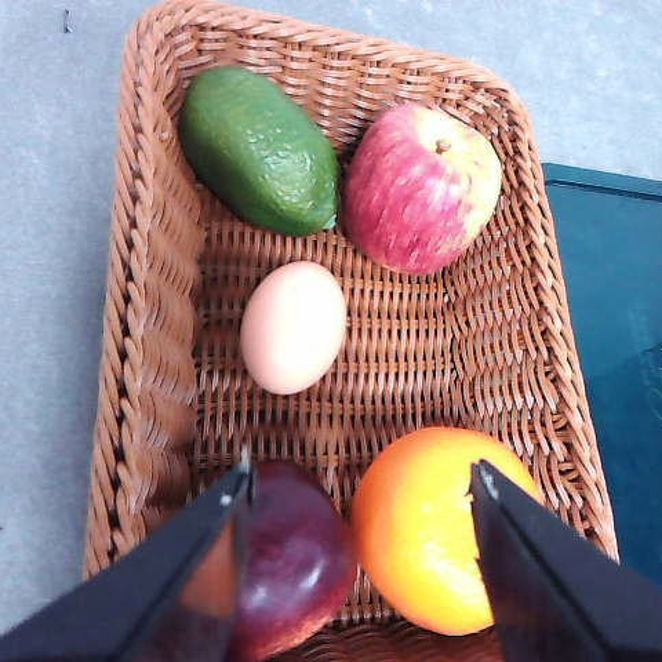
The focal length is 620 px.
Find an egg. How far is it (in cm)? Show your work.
Location: (294, 311)
Opposite edges: (293, 262), (293, 392)
Size in the image = 392 - 262 = 130 px
Real size ≈ 5.6 cm
Distance from the camera = focal length · real size / size in the image = 620 · 5.6 / 130 = 26.7 cm
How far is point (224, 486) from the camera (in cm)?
11.4
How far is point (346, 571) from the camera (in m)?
0.218
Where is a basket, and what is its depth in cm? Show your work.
Location: (466, 345)
Opposite edges: (330, 27), (348, 502)
Size in the image = √((348 - 330)² + (502 - 27)²) = 475 px
Real size ≈ 22.4 cm
Distance from the camera = focal length · real size / size in the image = 620 · 22.4 / 475 = 29.2 cm
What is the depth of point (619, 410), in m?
0.360
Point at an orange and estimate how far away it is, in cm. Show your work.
Location: (411, 502)
Opposite edges: (401, 613), (472, 432)
Size in the image = √((472 - 401)² + (613 - 432)²) = 194 px
Real size ≈ 7.3 cm
Distance from the camera = focal length · real size / size in the image = 620 · 7.3 / 194 = 23.3 cm
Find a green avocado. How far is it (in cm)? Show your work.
Location: (255, 148)
Opposite edges: (190, 87), (334, 223)
Size in the image = √((334 - 190)² + (223 - 87)²) = 198 px
Real size ≈ 8.6 cm
Distance from the camera = focal length · real size / size in the image = 620 · 8.6 / 198 = 26.9 cm
